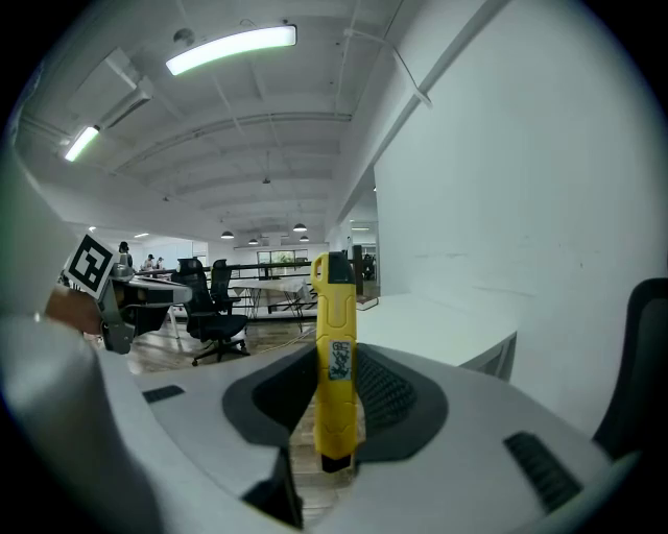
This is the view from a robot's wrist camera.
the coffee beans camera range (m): coffee beans not visible
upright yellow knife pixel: [335, 343]
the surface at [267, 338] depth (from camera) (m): 2.038
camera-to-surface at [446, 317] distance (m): 0.640
